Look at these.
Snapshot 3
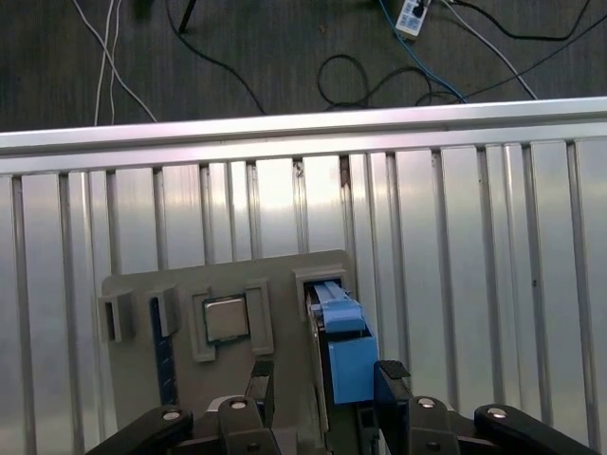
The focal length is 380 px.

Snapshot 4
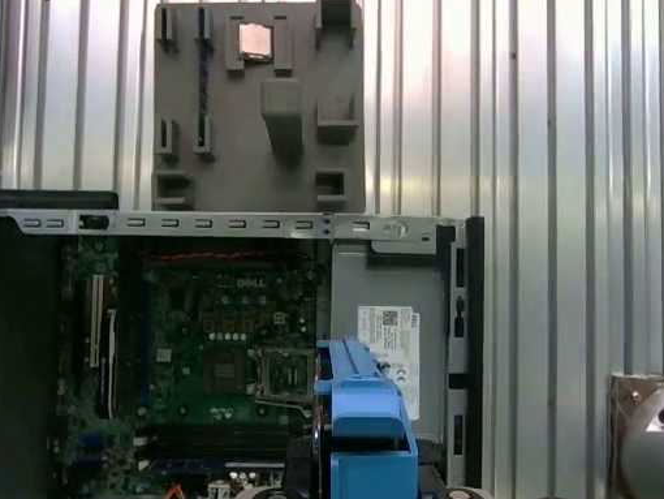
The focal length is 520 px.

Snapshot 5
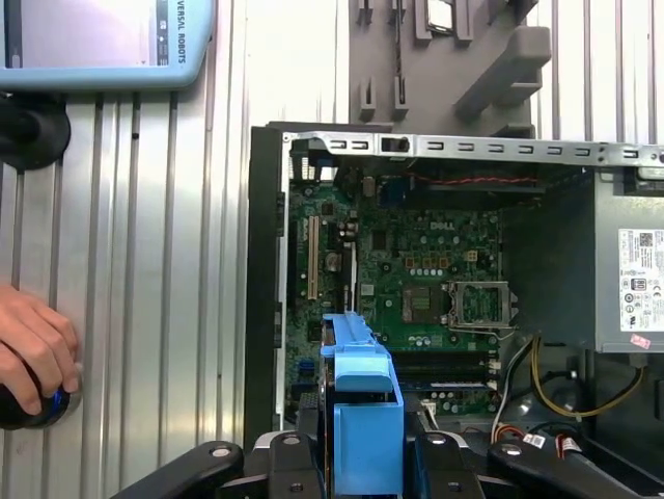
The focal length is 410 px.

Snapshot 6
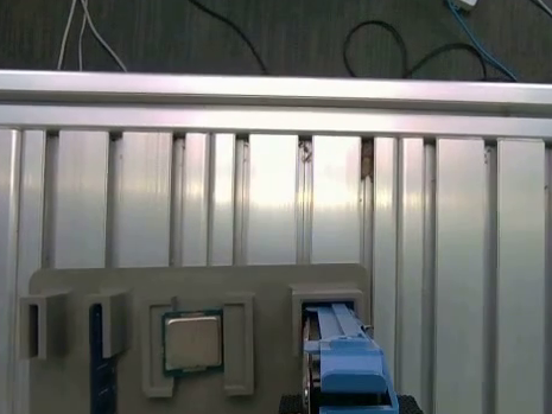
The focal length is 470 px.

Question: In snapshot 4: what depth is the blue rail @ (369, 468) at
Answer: ~12.3 cm

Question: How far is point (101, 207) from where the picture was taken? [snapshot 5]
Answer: ~44.4 cm

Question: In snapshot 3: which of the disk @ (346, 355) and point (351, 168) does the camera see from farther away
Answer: Point (351, 168)

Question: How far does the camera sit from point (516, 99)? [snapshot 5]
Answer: ~45.5 cm

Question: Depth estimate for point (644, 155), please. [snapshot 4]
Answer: ~53.8 cm

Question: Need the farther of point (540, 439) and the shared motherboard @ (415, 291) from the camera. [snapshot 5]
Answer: The shared motherboard @ (415, 291)

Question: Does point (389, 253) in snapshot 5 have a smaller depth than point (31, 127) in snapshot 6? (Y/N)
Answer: N

